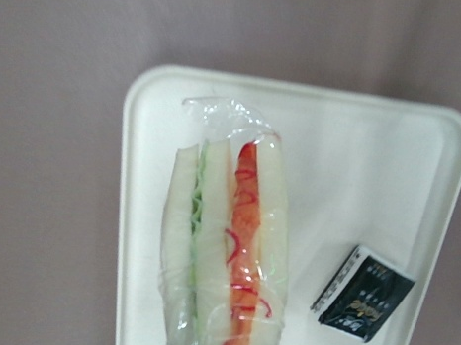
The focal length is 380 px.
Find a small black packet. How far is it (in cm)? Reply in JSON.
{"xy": [367, 289], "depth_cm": 30.6}
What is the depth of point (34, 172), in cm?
27.4
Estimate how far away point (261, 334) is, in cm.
11.9
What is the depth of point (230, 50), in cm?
26.3
